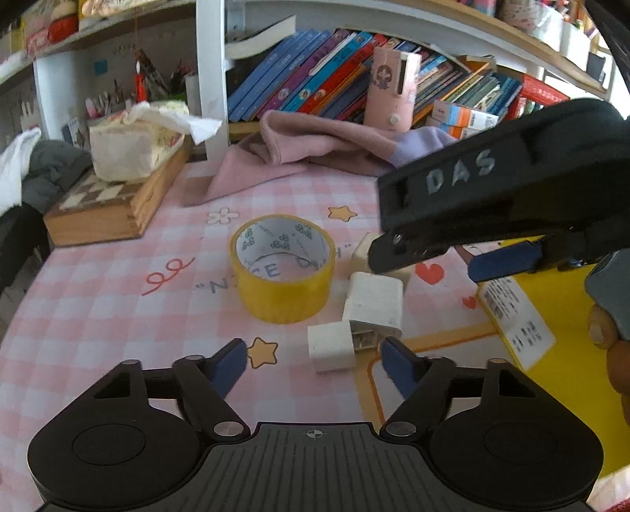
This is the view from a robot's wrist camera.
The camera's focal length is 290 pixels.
Question: Which has the larger depth value, pixel (153, 56) or the yellow tape roll at pixel (282, 268)?
Answer: pixel (153, 56)

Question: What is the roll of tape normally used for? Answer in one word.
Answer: Sticking

Question: 20 cm — is pixel (431, 294) closer than that to the camera?
Answer: No.

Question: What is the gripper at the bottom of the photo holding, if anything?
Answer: Its two jaws are open and it does not appear to be holding anything.

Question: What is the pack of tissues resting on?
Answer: The pack of tissues is on top of a wooden chessboard box.

Question: I'd like the distance from the camera to the tissue pack at pixel (134, 146). (in centimeters) Number only.
Answer: 26.7

